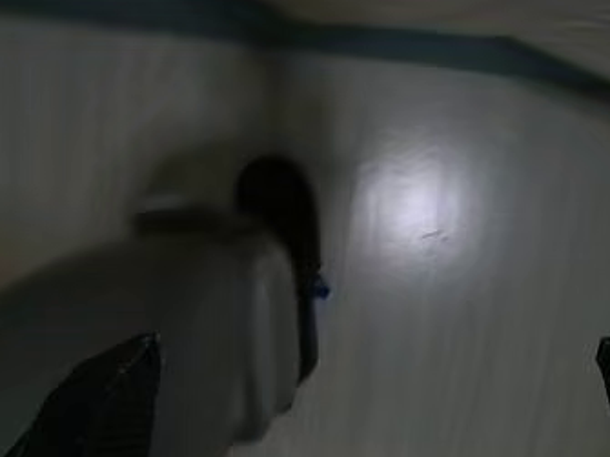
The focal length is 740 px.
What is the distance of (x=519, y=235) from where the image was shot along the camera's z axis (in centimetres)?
60.2

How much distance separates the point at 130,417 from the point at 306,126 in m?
0.530

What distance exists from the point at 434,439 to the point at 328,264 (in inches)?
7.00

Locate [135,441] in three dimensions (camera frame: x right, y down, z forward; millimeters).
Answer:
(-23, 29, 99)

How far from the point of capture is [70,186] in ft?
2.070

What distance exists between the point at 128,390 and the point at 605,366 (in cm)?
7.2

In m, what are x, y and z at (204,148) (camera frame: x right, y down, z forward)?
(-0.083, -0.067, 0.625)

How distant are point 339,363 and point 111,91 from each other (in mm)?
296

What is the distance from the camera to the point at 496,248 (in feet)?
1.984

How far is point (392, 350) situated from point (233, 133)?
0.227m

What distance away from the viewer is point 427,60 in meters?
0.599

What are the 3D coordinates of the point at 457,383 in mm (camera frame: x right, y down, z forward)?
(131, 132, 620)

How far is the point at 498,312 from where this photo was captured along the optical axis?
0.610m

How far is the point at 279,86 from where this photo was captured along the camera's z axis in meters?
0.616

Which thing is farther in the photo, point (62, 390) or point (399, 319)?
point (399, 319)

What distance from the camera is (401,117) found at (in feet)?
1.987

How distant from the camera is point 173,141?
2.045 feet

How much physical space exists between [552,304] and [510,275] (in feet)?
0.139

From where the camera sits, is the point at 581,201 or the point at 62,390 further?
the point at 581,201

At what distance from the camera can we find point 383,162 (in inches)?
24.05
